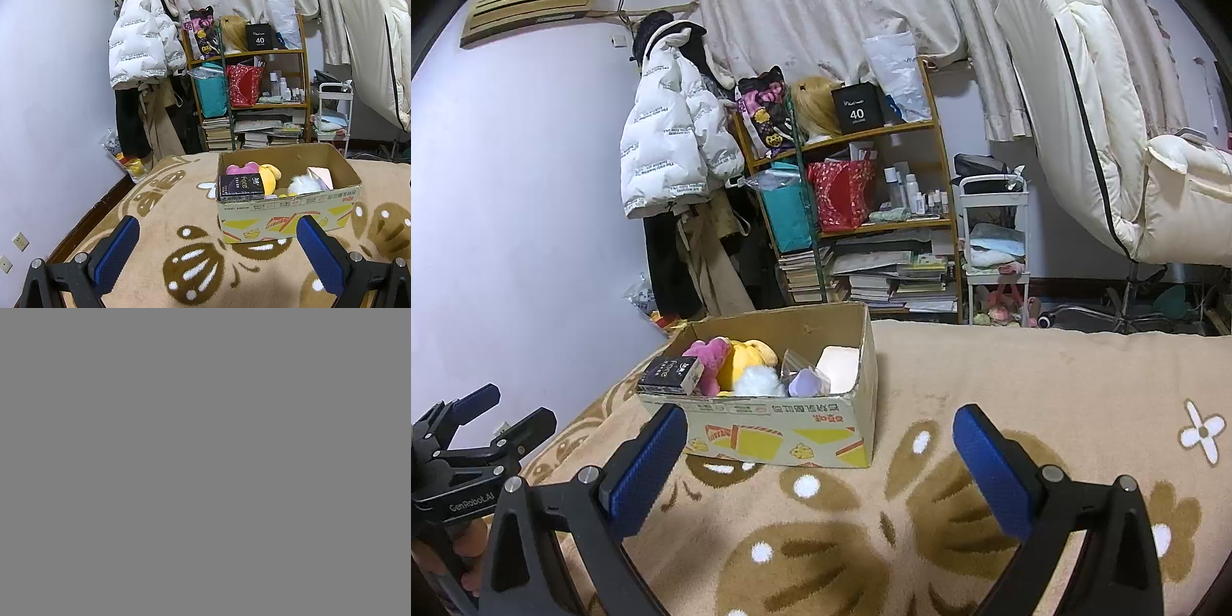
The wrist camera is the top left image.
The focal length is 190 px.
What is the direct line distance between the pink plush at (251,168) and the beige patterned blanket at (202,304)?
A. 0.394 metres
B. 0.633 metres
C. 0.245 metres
C
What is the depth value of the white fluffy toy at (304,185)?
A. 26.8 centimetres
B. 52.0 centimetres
A
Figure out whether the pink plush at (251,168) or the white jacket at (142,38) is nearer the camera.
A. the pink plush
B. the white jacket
A
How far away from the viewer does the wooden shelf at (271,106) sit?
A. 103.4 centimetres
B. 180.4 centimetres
A
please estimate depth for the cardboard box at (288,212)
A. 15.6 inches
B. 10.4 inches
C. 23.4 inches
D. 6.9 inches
B
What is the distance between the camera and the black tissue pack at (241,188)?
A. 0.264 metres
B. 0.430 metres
A
